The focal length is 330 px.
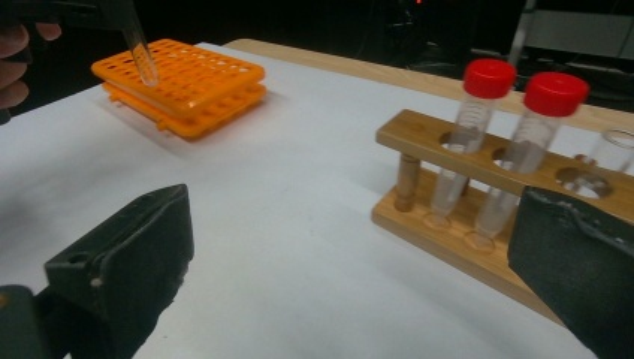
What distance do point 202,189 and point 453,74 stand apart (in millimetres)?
1842

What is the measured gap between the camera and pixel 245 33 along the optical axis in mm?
1601

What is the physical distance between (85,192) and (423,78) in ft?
1.482

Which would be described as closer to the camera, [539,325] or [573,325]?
[573,325]

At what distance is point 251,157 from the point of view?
335 mm

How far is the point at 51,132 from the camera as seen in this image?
416 mm

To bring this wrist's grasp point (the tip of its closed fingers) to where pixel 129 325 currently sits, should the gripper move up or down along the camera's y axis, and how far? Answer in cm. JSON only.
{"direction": "down", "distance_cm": 2.2}

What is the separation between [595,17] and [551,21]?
14.1cm

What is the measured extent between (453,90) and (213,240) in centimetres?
37.4

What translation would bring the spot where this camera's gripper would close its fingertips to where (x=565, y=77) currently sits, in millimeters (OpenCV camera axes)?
(98, -50, 25)

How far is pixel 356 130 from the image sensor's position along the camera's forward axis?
357 mm

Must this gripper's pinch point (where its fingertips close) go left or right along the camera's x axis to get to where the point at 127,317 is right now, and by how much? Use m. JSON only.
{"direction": "left", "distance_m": 0.045}

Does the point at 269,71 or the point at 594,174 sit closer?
the point at 594,174

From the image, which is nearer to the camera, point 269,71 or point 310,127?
point 310,127

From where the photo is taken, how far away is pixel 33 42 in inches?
9.20

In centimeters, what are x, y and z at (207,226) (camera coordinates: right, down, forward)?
(-9.0, 3.9, 26.9)

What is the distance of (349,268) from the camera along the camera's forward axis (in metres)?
0.227

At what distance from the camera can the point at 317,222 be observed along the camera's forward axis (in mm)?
262

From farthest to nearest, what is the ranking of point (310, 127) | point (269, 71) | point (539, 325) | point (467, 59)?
point (467, 59), point (269, 71), point (310, 127), point (539, 325)

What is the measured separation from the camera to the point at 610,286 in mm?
63

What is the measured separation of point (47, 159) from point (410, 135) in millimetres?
403

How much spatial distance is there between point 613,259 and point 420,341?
147mm

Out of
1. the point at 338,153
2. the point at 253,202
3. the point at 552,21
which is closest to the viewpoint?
the point at 253,202

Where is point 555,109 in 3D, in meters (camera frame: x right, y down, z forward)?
(0.099, -0.028, 0.133)

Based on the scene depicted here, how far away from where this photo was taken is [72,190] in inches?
12.61

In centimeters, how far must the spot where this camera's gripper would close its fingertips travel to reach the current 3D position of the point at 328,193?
17.4

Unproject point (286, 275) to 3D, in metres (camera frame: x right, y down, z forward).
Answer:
(-0.021, 0.068, 0.226)
